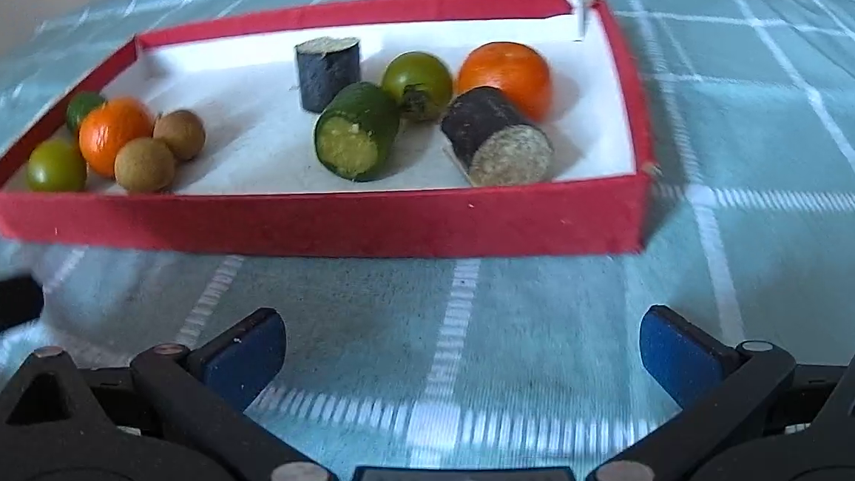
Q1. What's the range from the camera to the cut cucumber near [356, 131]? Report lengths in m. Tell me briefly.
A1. 0.222 m, roughly.

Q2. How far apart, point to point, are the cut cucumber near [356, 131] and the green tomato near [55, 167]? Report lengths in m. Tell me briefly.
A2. 0.159 m

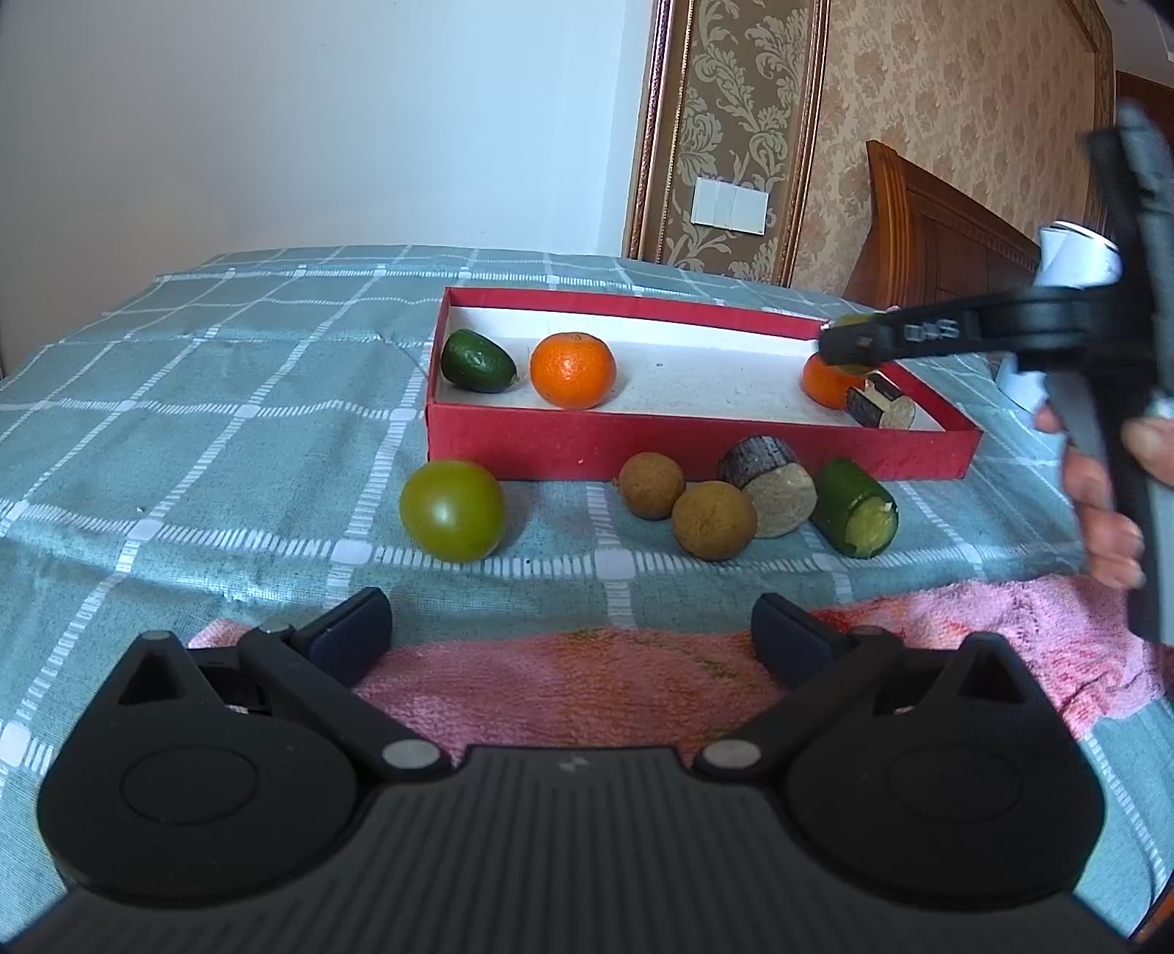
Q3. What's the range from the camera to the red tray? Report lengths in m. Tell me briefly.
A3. 0.353 m, roughly.

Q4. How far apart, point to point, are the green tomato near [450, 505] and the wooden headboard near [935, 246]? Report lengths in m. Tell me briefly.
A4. 1.473 m

